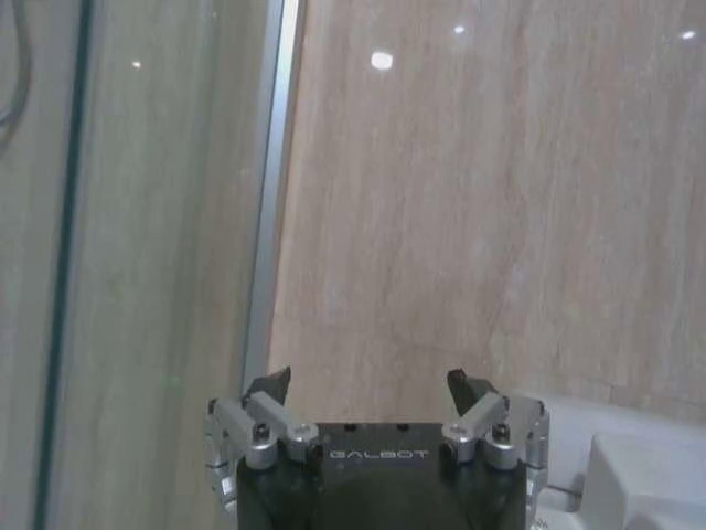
Question: Distance of the spot at <322, 182> from the lens?
A) 124.7 cm B) 26.9 cm C) 57.9 cm
Answer: C)

Question: How far off is the spot at <488, 27> from whoever took this picture?
A) 97.2 cm B) 32.7 cm C) 56.4 cm D) 167.6 cm
Answer: C)

Question: Where along the depth axis is the spot at <345, 258>, counting from the camera?
A) 58.2 cm B) 40.1 cm C) 84.5 cm D) 122.7 cm
Answer: A)

Question: distance from the spot at <612, 231> to the spot at <322, 182>?
A) 23.8 cm B) 47.2 cm C) 12.0 cm D) 93.4 cm
Answer: B)

Question: How long would a straight line from the spot at <404, 98> to the spot at <509, 285> be?
A) 12.6 cm B) 28.2 cm C) 18.8 cm
Answer: B)

